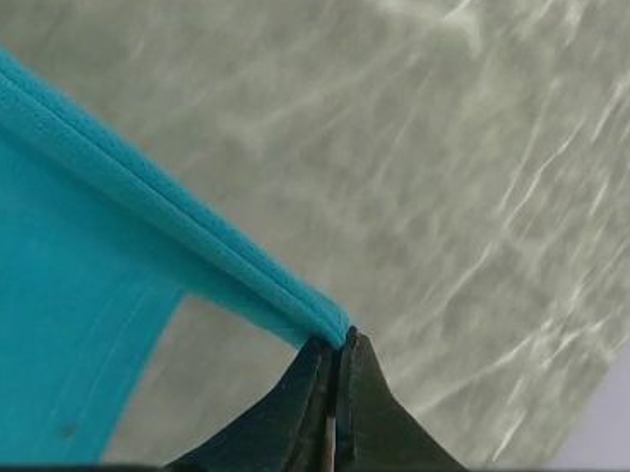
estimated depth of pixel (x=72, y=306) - 187 mm.
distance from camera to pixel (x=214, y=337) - 228 mm.
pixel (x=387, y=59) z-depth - 242 mm.
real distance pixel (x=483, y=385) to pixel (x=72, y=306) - 213 mm.
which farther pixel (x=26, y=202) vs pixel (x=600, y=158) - Pixel (x=600, y=158).
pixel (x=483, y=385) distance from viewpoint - 328 mm.
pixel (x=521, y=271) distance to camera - 323 mm.
